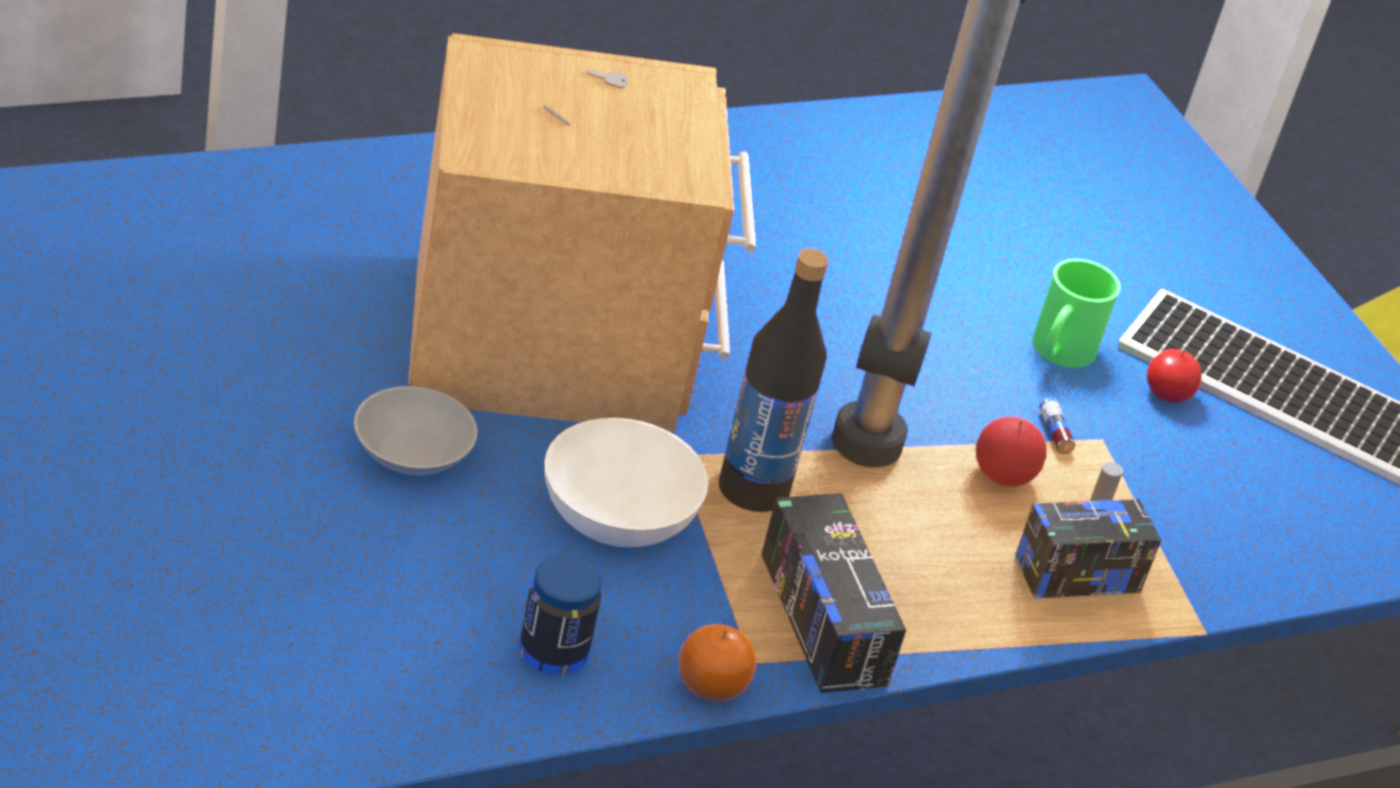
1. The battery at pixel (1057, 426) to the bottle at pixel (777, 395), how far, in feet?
approximately 1.3 feet
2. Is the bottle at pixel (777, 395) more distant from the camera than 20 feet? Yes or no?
no
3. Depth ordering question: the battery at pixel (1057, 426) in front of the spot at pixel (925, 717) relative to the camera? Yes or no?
yes
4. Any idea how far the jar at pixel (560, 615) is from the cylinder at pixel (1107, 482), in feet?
approximately 2.2 feet
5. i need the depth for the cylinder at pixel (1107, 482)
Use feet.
approximately 9.0 feet
